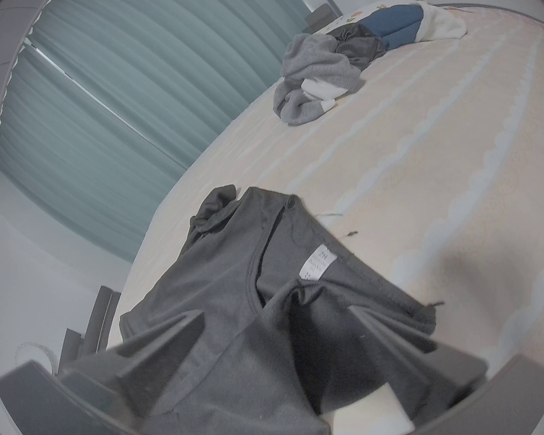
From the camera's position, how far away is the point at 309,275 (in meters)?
0.131

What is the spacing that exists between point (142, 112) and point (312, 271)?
5.512ft

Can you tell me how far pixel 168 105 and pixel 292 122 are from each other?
1367 millimetres

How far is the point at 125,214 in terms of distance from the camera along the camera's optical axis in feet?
5.112

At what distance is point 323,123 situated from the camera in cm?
25.6

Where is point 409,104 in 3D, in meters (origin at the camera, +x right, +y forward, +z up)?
(0.166, 0.156, 0.137)

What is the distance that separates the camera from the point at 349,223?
139 millimetres

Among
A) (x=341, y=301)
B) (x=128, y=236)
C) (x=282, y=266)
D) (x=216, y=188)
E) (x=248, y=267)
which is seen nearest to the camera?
(x=341, y=301)

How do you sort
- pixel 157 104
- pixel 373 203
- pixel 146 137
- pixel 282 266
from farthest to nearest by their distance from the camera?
1. pixel 146 137
2. pixel 157 104
3. pixel 282 266
4. pixel 373 203

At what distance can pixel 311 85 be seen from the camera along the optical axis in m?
0.291

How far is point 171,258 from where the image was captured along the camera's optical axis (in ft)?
1.207

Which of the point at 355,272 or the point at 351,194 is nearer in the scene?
the point at 355,272

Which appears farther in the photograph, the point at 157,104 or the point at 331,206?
the point at 157,104

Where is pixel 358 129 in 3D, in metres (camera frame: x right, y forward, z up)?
(0.109, 0.194, 0.111)

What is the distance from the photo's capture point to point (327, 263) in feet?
0.420

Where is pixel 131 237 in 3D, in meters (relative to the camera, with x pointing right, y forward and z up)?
(-1.691, 1.756, -0.235)

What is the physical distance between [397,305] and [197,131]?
5.208ft

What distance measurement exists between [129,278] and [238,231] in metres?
0.919

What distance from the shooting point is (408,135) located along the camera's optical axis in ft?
0.458

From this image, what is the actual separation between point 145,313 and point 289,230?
1.273 ft

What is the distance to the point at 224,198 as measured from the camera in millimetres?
288

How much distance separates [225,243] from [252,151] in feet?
0.792

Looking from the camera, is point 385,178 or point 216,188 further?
point 216,188
